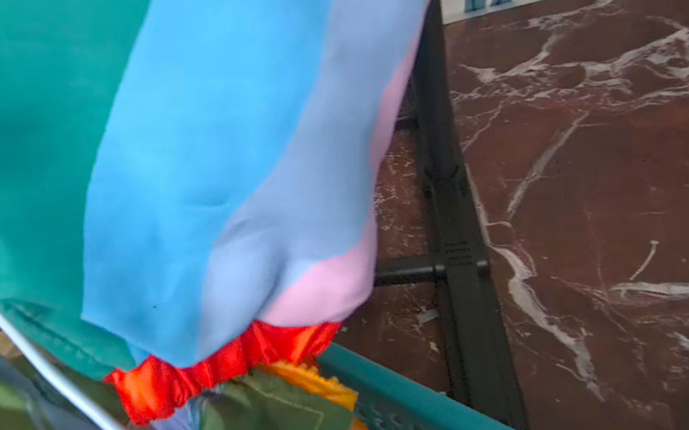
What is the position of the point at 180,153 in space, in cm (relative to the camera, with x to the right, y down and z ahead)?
(-3.3, -1.2, 9.4)

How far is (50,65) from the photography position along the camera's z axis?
0.240 ft

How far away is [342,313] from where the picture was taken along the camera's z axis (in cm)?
14.5

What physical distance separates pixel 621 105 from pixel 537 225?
0.131 metres

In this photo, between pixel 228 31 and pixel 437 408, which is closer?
pixel 228 31

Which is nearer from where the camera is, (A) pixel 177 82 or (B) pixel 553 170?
(A) pixel 177 82

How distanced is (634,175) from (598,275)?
8.9 cm

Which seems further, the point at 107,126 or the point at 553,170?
the point at 553,170

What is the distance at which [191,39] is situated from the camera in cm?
8.4

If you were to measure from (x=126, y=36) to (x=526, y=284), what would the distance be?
37.5 cm

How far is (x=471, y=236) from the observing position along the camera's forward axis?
396 millimetres

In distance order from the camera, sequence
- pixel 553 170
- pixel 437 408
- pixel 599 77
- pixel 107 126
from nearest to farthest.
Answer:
pixel 107 126 < pixel 437 408 < pixel 553 170 < pixel 599 77

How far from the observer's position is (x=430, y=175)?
1.442ft

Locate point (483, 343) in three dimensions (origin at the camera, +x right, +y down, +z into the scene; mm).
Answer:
(80, 75, 348)

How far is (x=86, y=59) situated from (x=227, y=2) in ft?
0.089

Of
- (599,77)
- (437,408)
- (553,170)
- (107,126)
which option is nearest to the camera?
(107,126)

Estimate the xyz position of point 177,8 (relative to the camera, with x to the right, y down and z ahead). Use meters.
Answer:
(-0.029, -0.034, 0.081)

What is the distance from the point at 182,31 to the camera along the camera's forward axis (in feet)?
0.273

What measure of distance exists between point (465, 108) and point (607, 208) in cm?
15.1

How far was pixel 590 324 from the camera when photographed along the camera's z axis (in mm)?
386

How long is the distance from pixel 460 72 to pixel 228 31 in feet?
1.648

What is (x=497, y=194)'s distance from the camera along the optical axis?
0.461 m

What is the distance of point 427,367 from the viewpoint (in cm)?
38.4
